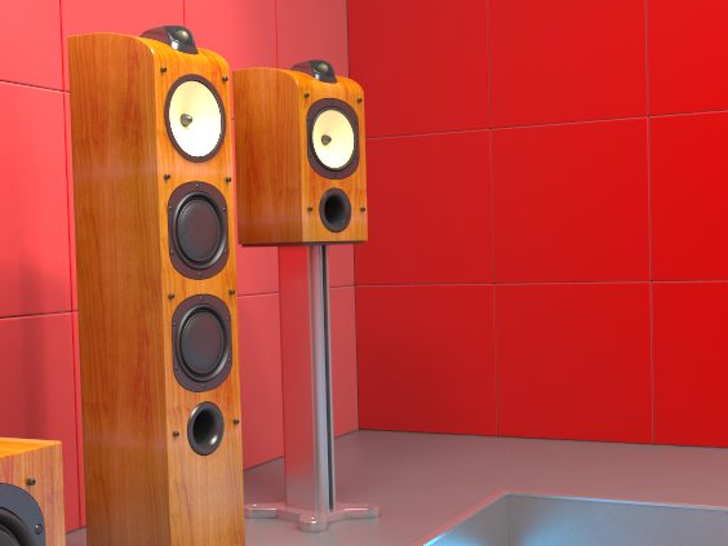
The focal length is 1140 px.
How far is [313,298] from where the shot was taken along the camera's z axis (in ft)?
8.57

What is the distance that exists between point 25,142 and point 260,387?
1166 millimetres

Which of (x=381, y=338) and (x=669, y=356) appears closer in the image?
(x=669, y=356)

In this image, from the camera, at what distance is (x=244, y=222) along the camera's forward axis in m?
2.66

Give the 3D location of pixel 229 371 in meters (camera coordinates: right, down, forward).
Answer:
(-0.26, 0.19, 2.18)

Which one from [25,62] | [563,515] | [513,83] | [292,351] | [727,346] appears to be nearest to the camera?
[25,62]

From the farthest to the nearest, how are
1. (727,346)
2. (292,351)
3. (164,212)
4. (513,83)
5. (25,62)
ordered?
(513,83)
(727,346)
(292,351)
(25,62)
(164,212)

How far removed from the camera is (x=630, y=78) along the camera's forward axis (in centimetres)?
353

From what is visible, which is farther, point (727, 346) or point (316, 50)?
point (316, 50)

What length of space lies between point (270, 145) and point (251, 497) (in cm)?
92

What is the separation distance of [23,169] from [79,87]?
388 mm

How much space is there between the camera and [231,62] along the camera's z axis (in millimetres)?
3237

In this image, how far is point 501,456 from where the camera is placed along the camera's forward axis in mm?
3394

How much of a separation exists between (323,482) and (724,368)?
144 centimetres

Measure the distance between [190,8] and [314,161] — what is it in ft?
2.53

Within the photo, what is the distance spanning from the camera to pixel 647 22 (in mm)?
3506

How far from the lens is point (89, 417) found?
2160mm

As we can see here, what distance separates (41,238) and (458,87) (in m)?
1.71

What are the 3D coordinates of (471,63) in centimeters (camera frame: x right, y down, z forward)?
(35, -68, 374)

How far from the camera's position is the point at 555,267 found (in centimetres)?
365

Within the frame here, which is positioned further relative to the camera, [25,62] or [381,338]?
[381,338]

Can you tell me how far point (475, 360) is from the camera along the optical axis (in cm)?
377

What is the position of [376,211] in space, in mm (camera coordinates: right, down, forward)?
(41, -210, 3902)
